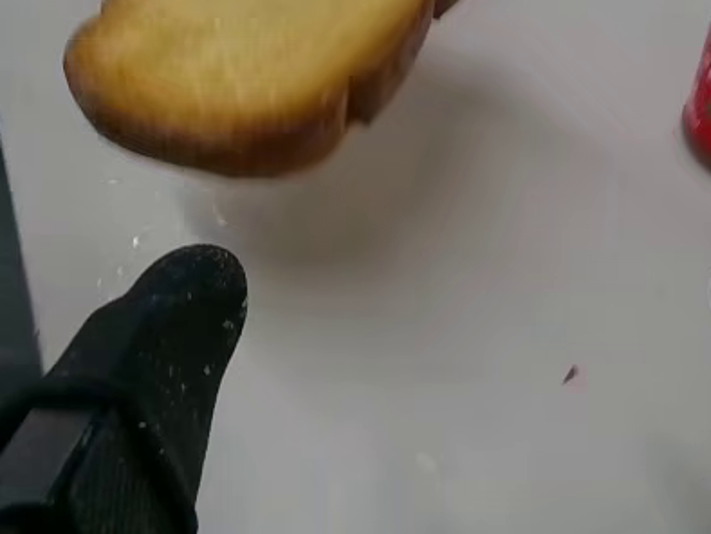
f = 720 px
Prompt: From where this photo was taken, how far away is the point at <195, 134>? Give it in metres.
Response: As far as I can tell, the point at <195, 134> is 0.219 metres from the camera.

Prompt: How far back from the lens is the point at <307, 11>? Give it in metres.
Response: From the lens, the point at <307, 11> is about 0.243 metres away.

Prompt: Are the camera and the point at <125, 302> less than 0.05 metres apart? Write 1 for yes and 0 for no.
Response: 0

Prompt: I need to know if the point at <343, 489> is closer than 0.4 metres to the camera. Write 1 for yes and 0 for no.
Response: 1

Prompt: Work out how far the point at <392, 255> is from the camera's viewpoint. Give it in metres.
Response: Relative to the camera, the point at <392, 255> sits at a depth of 0.269 metres.

